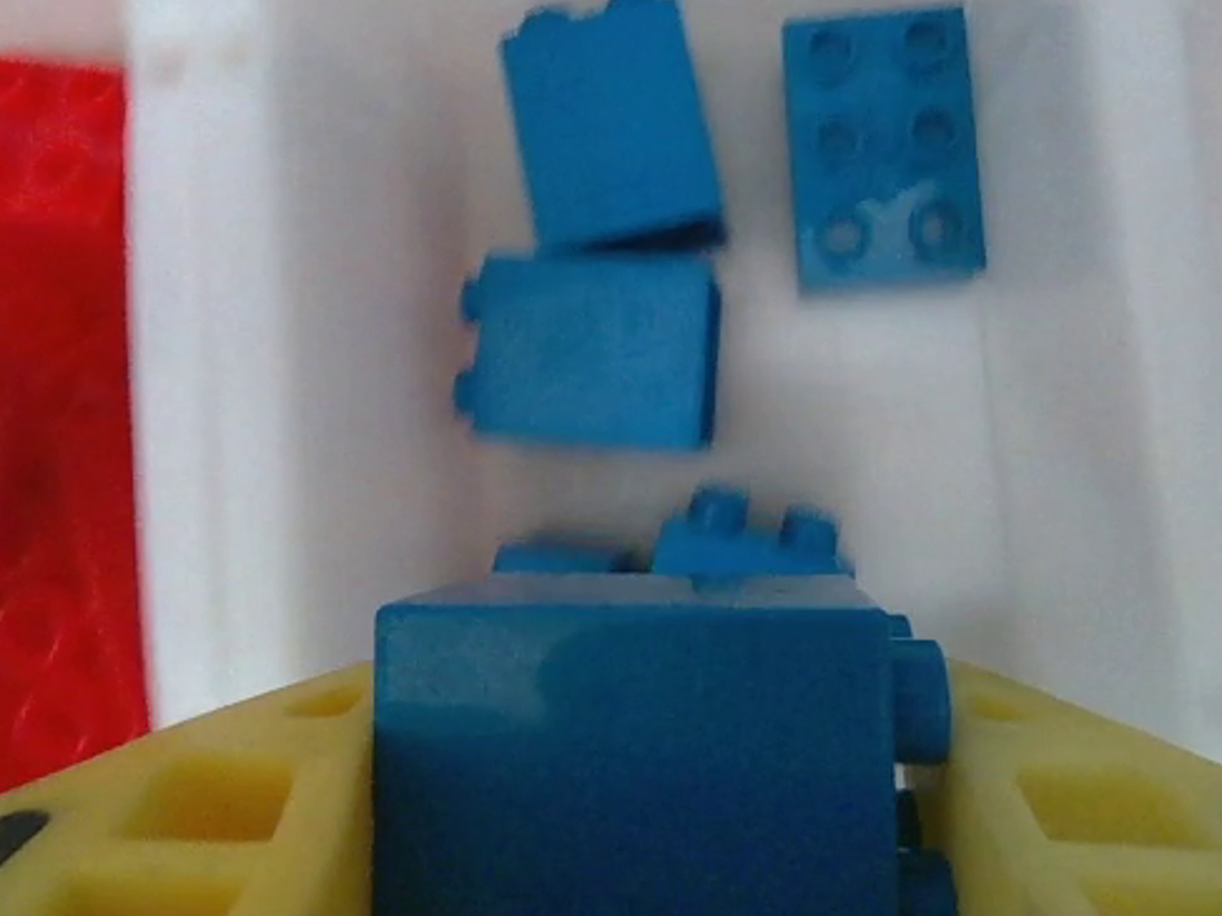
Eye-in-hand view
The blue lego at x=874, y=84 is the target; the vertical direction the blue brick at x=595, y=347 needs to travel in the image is up.
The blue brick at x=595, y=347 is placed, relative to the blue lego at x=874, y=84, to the left in this shot.
